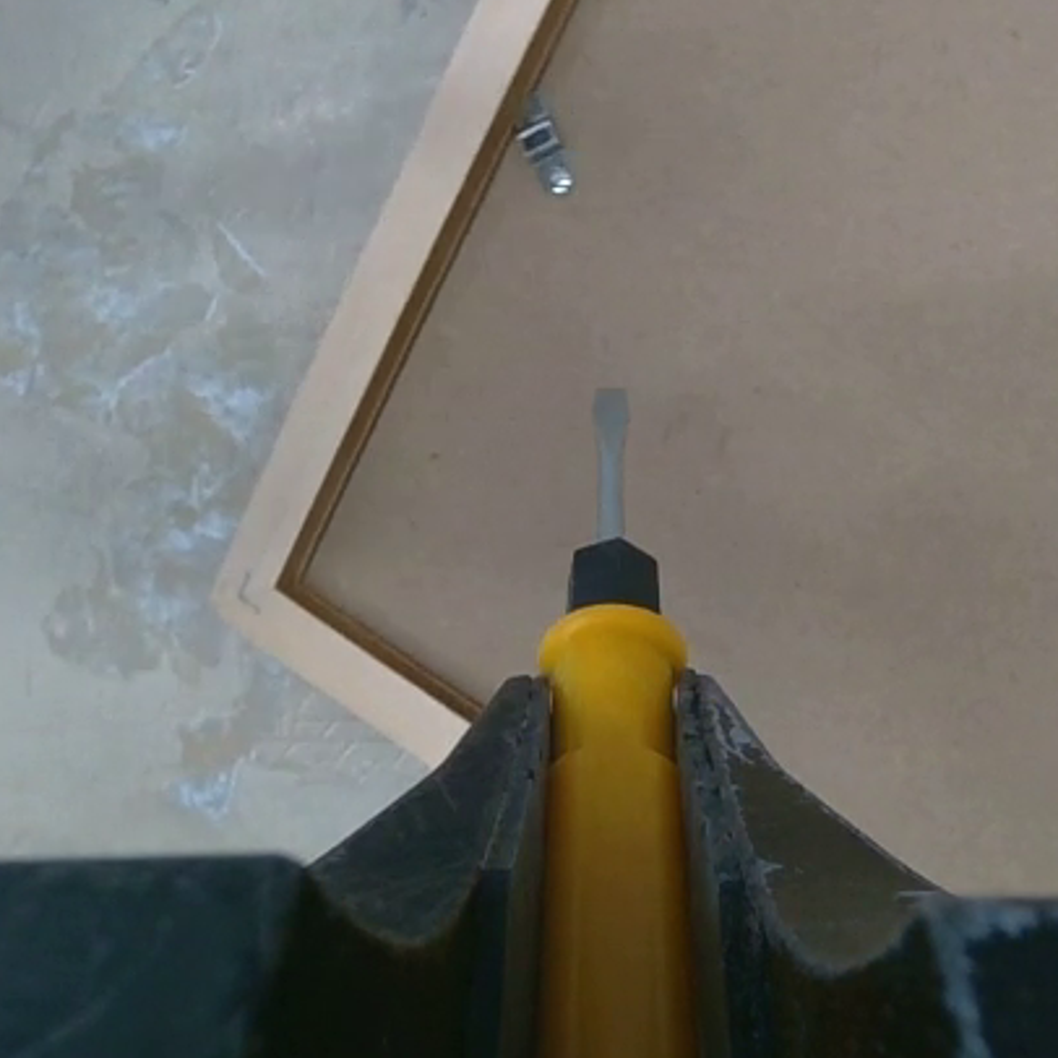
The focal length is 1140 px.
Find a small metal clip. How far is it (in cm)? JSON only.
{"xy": [540, 131], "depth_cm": 23.7}
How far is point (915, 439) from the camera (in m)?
0.22
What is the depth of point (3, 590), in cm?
30.7
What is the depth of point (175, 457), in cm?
28.7
